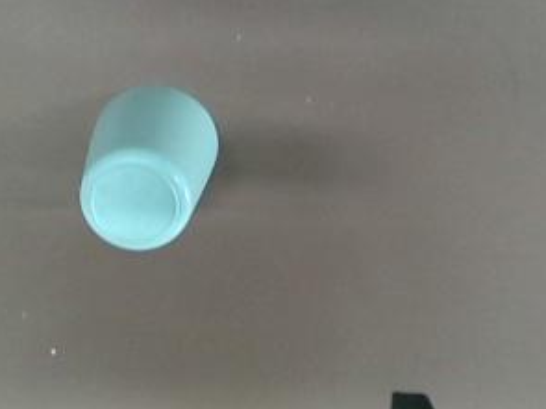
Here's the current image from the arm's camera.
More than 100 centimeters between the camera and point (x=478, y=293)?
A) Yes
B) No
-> B) No
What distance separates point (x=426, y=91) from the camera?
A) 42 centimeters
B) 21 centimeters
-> A) 42 centimeters
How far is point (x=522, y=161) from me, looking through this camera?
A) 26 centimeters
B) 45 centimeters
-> B) 45 centimeters
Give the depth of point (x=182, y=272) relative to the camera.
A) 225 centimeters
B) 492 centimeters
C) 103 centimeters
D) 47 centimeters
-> D) 47 centimeters
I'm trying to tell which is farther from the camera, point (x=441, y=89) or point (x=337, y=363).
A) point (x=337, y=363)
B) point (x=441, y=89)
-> A) point (x=337, y=363)
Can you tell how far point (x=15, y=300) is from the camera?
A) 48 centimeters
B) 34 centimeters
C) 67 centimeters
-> A) 48 centimeters
